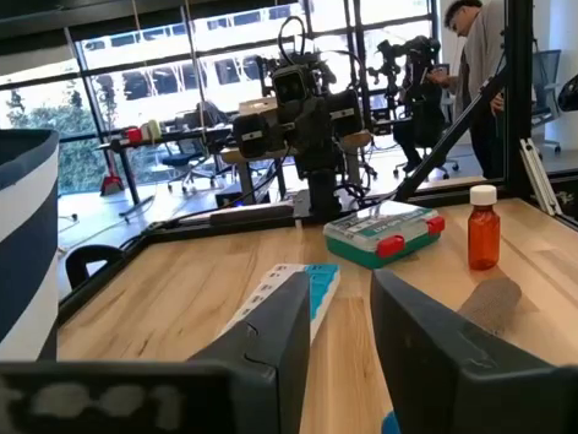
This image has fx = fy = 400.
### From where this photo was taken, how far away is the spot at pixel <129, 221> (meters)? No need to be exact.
4.34

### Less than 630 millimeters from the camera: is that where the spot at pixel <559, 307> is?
yes

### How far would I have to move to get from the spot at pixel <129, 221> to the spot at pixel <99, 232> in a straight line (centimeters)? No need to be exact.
35

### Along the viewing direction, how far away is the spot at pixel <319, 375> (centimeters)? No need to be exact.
36

